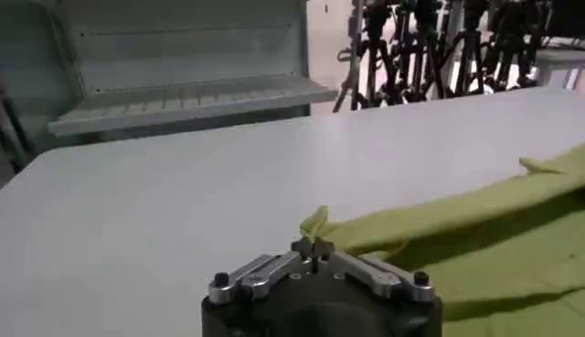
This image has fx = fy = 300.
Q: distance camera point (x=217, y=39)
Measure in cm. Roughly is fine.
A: 122 centimeters
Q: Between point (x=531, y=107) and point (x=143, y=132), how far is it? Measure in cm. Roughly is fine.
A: 126 centimeters
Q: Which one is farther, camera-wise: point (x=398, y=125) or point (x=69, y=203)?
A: point (x=398, y=125)
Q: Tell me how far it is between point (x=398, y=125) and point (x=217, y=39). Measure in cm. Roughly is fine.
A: 95 centimeters
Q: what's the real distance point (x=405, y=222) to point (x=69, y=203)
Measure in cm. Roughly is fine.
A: 37 centimeters
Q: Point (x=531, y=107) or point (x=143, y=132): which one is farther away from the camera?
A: point (x=143, y=132)
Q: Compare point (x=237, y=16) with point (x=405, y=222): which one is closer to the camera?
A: point (x=405, y=222)
